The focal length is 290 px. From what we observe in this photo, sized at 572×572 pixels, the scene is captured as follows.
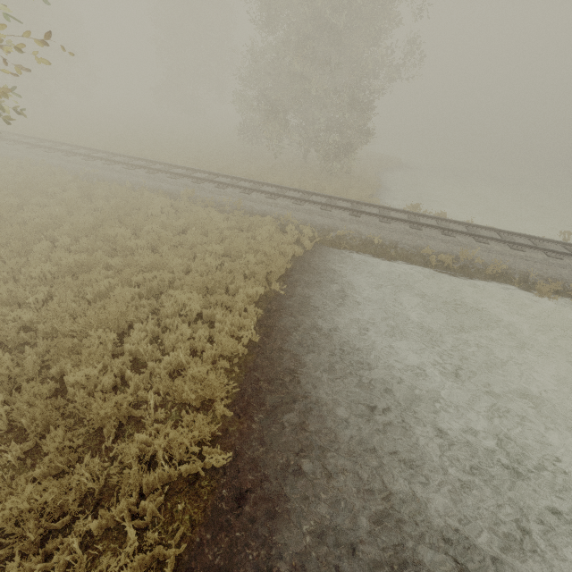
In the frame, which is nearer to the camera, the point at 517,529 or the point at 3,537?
the point at 3,537

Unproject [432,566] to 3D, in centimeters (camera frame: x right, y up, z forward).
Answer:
(198, -379, 387)

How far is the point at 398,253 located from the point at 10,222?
1426 centimetres

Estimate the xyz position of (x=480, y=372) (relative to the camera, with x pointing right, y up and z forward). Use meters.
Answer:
(4.89, -2.17, 7.20)

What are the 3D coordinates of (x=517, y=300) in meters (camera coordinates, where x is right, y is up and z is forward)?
(8.63, -0.55, 10.68)

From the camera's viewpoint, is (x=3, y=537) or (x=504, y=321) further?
(x=504, y=321)

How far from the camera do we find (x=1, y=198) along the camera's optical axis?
434 inches

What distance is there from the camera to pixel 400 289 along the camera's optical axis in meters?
10.0

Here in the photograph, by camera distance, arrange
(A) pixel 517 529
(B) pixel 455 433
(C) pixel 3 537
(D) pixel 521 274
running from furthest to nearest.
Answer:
(D) pixel 521 274 > (B) pixel 455 433 > (A) pixel 517 529 > (C) pixel 3 537

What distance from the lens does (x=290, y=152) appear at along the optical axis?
28.6 m

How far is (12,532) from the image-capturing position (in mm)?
3350

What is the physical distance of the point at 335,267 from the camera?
10.6 metres

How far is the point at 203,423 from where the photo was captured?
471 centimetres

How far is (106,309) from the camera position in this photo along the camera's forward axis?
20.6ft

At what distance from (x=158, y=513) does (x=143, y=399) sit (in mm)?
2038

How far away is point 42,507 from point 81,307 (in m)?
4.07

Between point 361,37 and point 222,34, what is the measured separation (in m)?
28.8

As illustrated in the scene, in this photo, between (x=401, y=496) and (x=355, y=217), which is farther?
(x=355, y=217)

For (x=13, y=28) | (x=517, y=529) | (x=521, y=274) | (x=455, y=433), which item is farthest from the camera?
(x=13, y=28)

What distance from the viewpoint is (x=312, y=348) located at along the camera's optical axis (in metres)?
6.97

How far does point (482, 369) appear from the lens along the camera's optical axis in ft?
23.9
